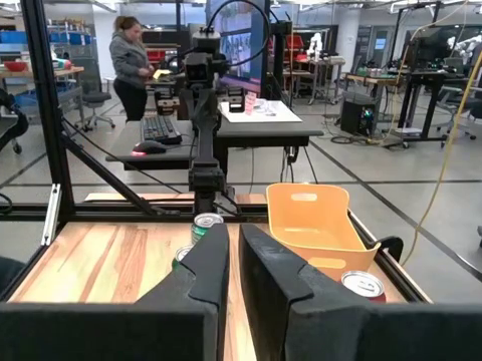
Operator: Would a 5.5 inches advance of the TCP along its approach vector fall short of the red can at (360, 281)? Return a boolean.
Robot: True
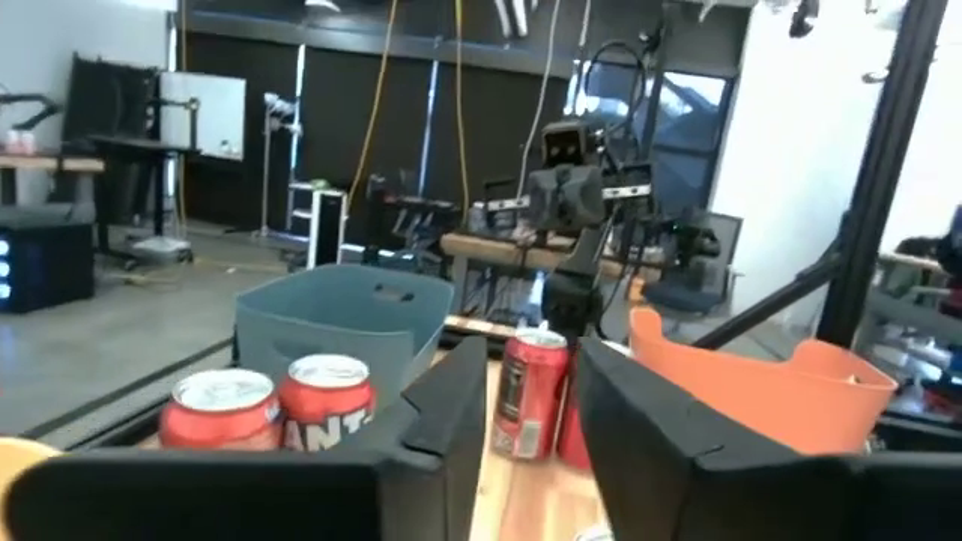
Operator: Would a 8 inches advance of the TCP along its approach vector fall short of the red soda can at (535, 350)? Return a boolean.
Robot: True
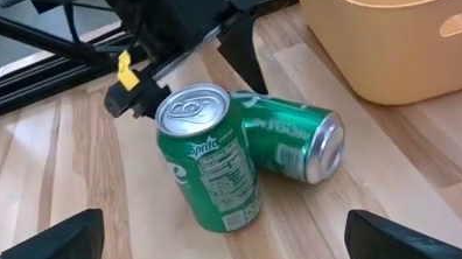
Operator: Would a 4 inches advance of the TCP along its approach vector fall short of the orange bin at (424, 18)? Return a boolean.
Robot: True
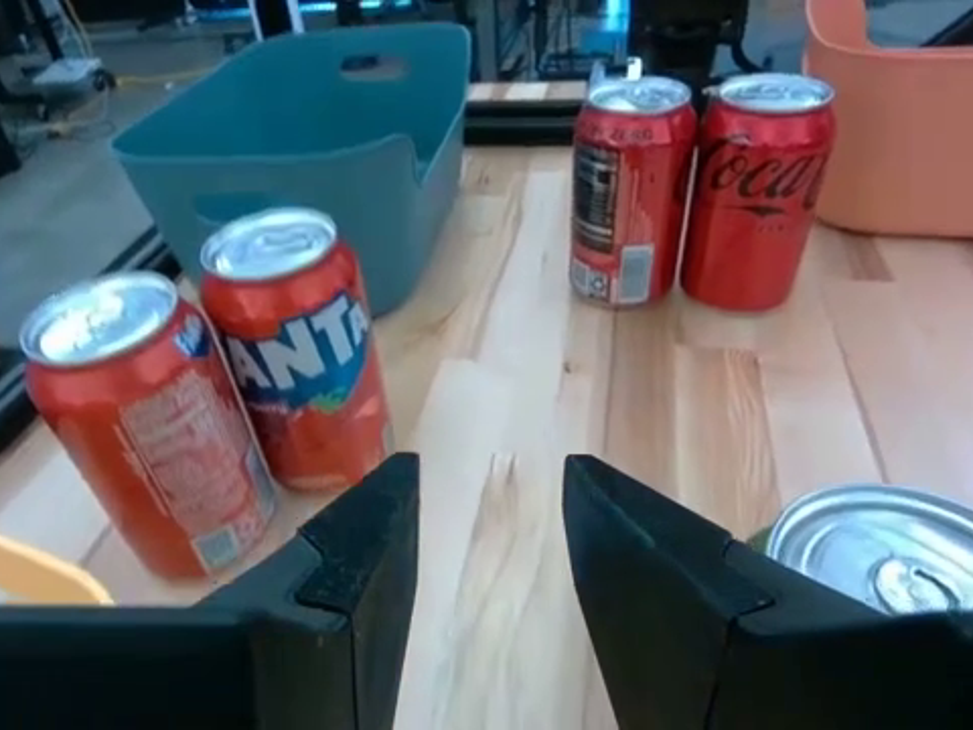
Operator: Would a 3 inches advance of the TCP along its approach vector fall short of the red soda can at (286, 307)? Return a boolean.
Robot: True
